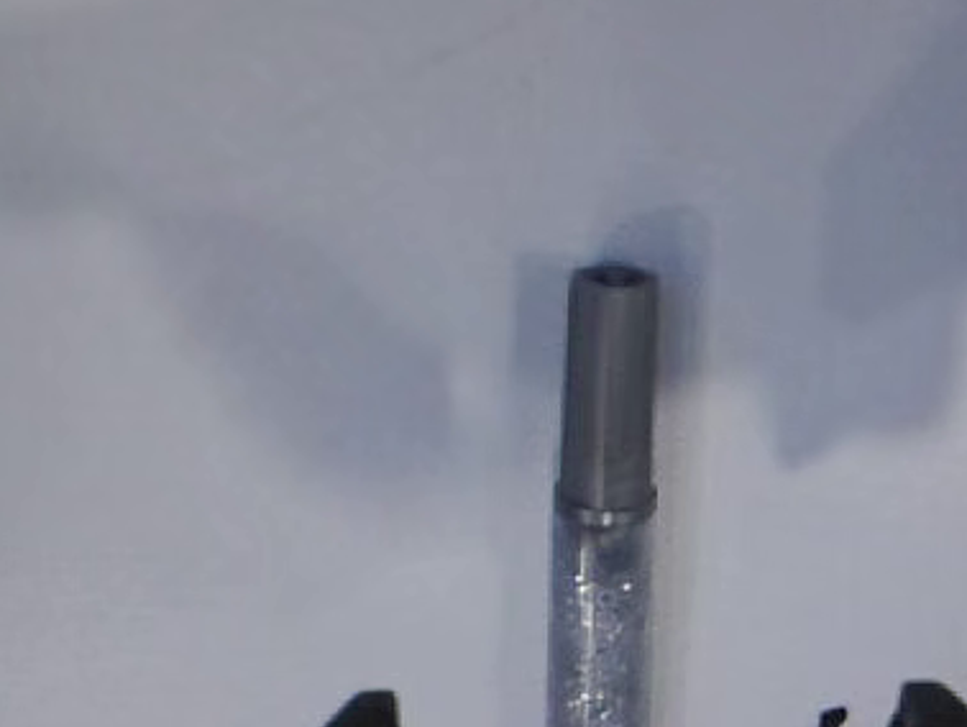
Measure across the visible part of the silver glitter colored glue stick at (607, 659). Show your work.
Real size ≈ 1.4 cm
Opposite edges: (549, 657), (646, 661)
Apparent size = √((646 - 549)² + (661 - 657)²) = 97 px
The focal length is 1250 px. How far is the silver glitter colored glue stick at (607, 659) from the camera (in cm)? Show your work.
Depth = focal length · real size / apparent size = 1250 · 1.4 / 97 = 18.0 cm
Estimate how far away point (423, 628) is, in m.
0.19
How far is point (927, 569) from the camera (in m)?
0.18
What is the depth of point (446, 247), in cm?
16.6
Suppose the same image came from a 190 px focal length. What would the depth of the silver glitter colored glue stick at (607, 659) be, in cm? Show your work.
Depth = focal length · real size / apparent size = 190 · 1.4 / 97 = 2.7 cm
